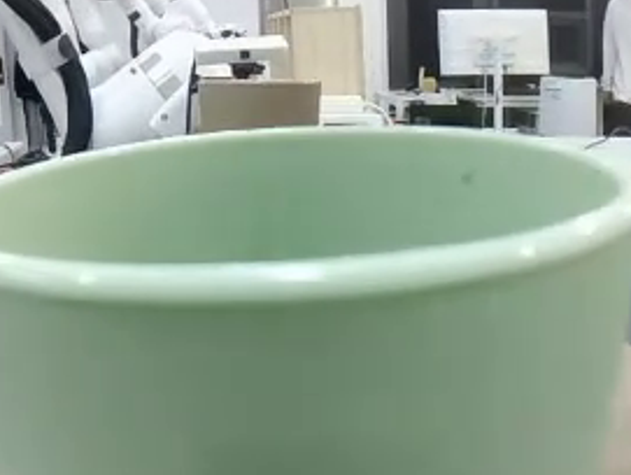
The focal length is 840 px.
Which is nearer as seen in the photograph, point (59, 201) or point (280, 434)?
point (280, 434)

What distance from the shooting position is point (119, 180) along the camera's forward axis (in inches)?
4.50

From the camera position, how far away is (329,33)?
7.226ft

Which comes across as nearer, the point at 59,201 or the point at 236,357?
the point at 236,357

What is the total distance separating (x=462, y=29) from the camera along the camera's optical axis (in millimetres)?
4942

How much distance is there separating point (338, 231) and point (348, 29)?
2157 mm

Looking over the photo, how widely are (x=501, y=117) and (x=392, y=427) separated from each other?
514.1 centimetres

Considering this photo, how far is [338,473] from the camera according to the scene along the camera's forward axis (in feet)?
0.198

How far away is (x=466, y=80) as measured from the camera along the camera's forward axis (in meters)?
5.121

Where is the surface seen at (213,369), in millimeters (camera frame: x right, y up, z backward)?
(-7, -9, -57)

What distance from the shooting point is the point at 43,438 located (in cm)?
6.4

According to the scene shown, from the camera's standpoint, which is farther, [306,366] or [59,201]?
[59,201]

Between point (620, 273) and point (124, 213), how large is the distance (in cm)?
7.0

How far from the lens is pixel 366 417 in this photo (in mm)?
59

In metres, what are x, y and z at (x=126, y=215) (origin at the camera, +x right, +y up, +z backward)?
(-0.026, 0.003, -0.115)

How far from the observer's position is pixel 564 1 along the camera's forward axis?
18.809 feet

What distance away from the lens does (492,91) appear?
5052 millimetres

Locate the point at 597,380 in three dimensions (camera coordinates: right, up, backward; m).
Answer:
(0.025, -0.012, -0.071)

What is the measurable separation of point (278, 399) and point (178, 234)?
0.214 ft

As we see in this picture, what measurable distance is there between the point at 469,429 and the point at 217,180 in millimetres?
68

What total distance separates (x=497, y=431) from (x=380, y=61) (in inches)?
225.38
